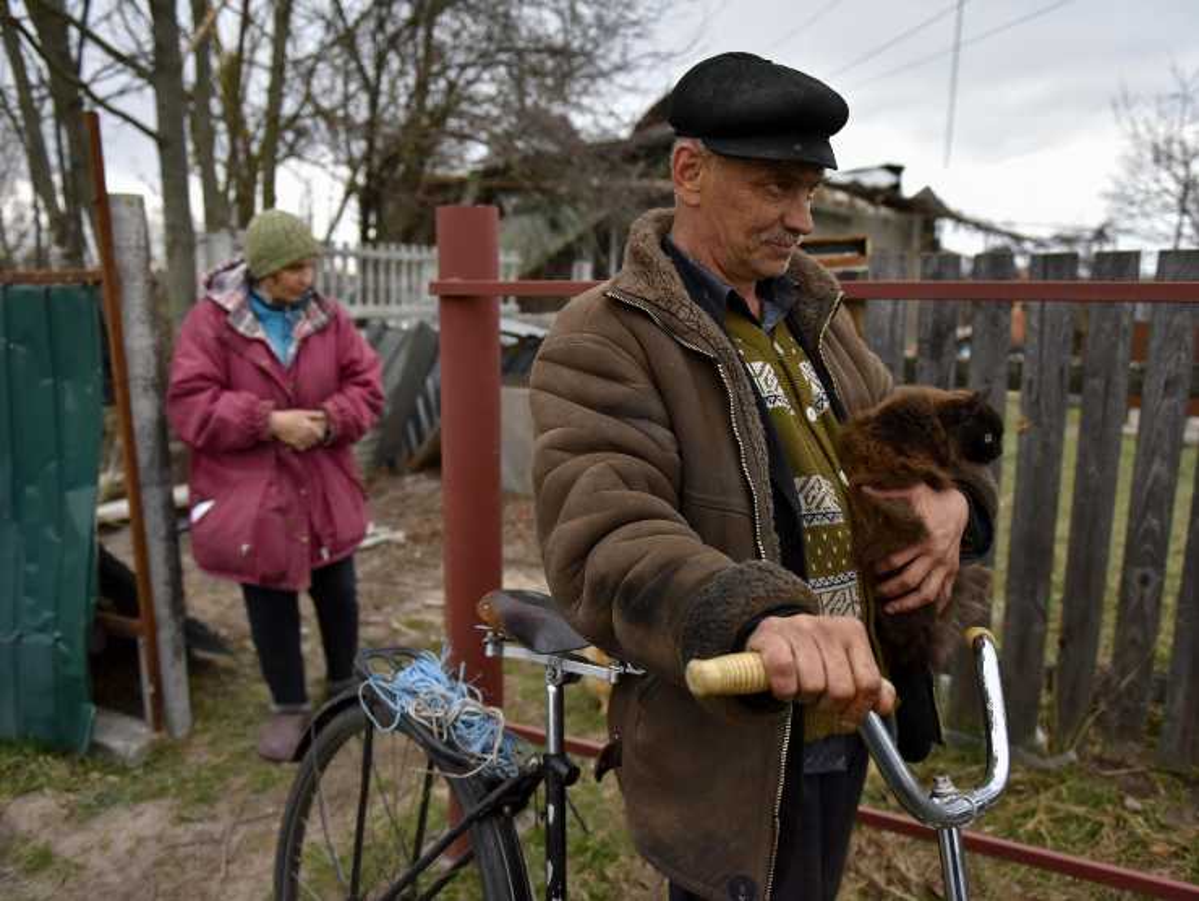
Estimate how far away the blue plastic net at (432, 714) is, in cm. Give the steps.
Opposite edges: (363, 680), (520, 759)
True span ≈ 35.6 cm
Span in pixels = √((520 - 363)² + (759 - 680)²) = 176 px
Focal length ≈ 950 px
Depth = focal length × true span / span in pixels = 950 × 35.6 / 176 = 192.2 cm
